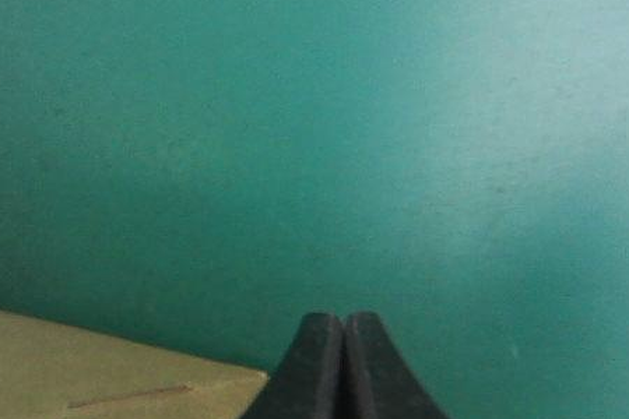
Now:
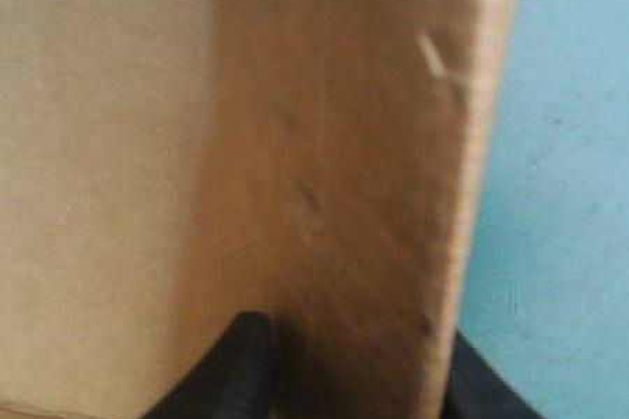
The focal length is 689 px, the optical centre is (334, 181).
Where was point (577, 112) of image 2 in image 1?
[510, 173]
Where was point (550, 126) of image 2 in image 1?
[491, 191]
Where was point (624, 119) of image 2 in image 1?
[551, 169]
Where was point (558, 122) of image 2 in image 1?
[497, 186]
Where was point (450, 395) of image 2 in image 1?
on the gripper
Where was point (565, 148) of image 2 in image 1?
[510, 206]
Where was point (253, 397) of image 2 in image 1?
on the gripper
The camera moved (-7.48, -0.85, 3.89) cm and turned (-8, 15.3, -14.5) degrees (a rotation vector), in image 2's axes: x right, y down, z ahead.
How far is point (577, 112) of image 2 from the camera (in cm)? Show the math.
Match in image 1: (510, 173)
Lens distortion: small
Without the rotation = (510, 173) rotated by (8, -15.3, 14.5) degrees = (333, 99)
Disparity in x = 333 - 577 = -244 px
Pixels from centre = 333 - 334 = -1 px
Depth = (focal length · move right - pixels from centre · move ahead) / disparity = (689 · (-7.48) - (-1) · 3.89) / (-244) = (-5153.72 - (-3.89)) / (-244) = -5149.83 / (-244) = 21.1 cm
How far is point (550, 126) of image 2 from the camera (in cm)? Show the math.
Match in image 1: (491, 191)
Lens distortion: small
Without the rotation = (491, 191) rotated by (8, -15.3, 14.5) degrees = (311, 111)
Disparity in x = 311 - 550 = -239 px
Pixels from centre = 311 - 334 = -23 px
Depth = (focal length · move right - pixels from centre · move ahead) / disparity = (689 · (-7.48) - (-23) · 3.89) / (-239) = (-5153.72 - (-89.47)) / (-239) = -5064.25 / (-239) = 21.2 cm
